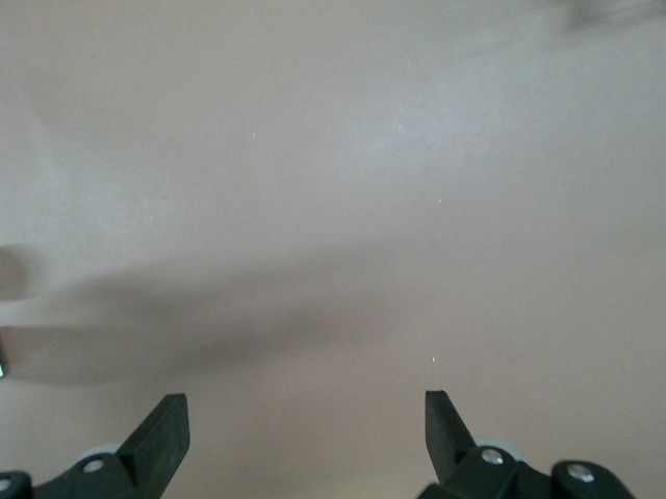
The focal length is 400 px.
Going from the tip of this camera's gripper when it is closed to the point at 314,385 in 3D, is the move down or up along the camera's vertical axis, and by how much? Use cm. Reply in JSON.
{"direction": "down", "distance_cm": 13.8}

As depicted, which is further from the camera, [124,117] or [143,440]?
[124,117]

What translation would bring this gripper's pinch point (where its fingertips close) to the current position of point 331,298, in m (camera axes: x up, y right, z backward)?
(-0.008, 0.005, -0.407)

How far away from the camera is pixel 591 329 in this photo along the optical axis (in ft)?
1.81

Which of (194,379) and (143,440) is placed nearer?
(143,440)

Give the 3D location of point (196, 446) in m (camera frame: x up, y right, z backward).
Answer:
(-0.304, -0.217, -0.621)

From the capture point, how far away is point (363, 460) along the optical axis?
607 millimetres

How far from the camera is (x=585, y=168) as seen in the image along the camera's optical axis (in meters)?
0.52

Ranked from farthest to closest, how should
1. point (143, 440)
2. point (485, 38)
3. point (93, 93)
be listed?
point (93, 93) > point (485, 38) > point (143, 440)

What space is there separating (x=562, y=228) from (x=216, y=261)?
0.47 meters

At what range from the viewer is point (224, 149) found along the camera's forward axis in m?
0.55

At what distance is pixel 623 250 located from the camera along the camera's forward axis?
532 mm

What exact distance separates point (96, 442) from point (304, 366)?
36.2 centimetres

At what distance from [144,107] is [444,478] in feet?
1.95

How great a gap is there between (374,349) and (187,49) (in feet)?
1.58

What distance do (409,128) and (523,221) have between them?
19.7 cm

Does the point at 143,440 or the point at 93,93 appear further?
the point at 93,93

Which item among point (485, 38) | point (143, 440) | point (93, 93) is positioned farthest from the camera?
point (93, 93)

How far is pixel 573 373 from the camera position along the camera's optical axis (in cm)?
56.3

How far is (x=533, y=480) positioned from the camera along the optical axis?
0.331 feet

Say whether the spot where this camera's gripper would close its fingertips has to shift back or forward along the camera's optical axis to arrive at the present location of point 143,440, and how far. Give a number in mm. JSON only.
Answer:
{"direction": "back", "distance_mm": 47}

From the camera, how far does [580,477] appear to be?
0.306 ft

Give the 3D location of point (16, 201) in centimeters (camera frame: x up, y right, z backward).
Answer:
(7.2, -46.2, -57.7)

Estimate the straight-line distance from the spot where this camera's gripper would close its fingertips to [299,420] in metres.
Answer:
0.48

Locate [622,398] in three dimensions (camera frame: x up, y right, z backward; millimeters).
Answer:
(-209, 406, -564)

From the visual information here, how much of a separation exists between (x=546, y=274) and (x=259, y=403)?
451 mm

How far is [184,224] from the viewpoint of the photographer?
568mm
